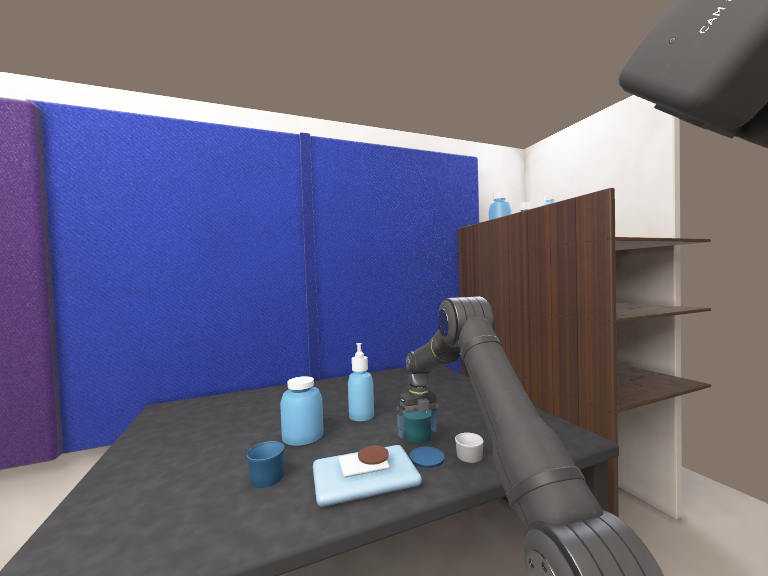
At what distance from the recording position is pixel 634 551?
35.7 centimetres

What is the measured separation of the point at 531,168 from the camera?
258.8 centimetres

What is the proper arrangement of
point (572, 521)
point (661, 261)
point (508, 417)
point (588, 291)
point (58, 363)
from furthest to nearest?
point (661, 261), point (58, 363), point (588, 291), point (508, 417), point (572, 521)

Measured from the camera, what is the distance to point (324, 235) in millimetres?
1962

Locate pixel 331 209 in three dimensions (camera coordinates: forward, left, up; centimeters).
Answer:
(197.5, 32.0, 47.8)

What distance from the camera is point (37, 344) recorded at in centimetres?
144.1

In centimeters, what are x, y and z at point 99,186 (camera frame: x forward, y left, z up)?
(156.1, 137.0, 48.9)

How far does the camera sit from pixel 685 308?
5.300ft

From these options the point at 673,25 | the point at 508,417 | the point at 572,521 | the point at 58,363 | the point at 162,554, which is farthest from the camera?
the point at 58,363

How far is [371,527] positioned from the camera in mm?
792

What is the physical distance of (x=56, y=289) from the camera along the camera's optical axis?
1508 mm

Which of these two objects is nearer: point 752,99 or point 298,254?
point 752,99

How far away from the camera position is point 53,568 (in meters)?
0.700

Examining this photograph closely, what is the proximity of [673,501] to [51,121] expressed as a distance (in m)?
3.690

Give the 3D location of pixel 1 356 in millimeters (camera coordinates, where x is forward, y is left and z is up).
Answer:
(1398, 1651, -296)

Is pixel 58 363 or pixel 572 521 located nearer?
pixel 572 521

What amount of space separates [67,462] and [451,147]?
2.924 metres

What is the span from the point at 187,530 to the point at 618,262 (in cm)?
239.5

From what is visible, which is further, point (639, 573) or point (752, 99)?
point (639, 573)

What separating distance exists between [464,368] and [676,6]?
2.260m

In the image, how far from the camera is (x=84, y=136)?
1537 mm

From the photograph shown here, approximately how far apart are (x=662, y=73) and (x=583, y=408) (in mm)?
1597

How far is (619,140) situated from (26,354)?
327.2 centimetres
